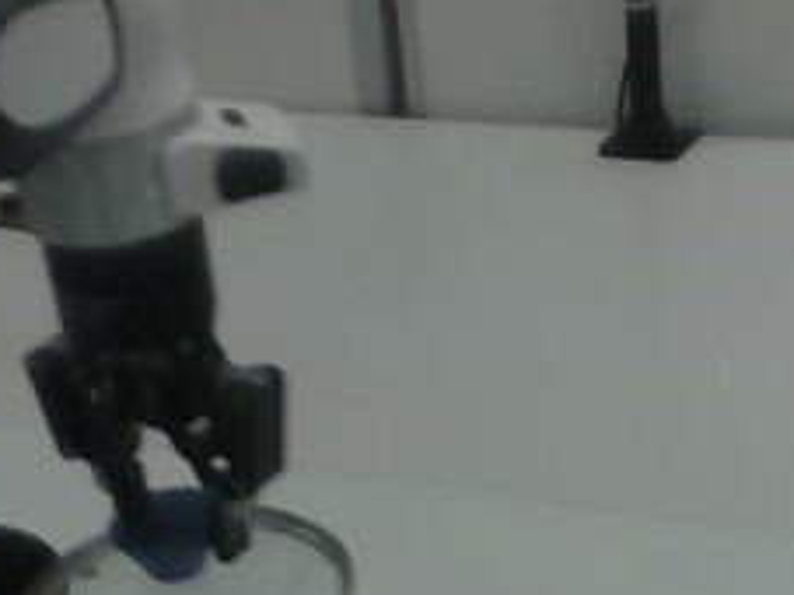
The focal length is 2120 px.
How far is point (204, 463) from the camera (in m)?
0.998
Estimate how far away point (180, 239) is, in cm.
94.6
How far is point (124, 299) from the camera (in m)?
0.944
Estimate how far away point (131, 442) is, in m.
1.049
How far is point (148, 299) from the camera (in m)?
0.946
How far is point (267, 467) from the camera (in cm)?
99.9
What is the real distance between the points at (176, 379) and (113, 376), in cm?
3.4
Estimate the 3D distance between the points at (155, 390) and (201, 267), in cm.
6.1
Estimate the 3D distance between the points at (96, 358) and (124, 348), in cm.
5.0
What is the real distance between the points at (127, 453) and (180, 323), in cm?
10.9
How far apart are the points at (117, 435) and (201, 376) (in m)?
0.072
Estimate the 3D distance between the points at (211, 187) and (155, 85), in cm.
5.1
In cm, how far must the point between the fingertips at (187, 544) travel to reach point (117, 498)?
4.1
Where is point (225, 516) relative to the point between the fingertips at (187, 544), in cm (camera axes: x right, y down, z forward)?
2.1, -1.3, -3.7
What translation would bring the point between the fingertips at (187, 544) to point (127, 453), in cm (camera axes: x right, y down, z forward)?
-2.9, -4.5, -0.6
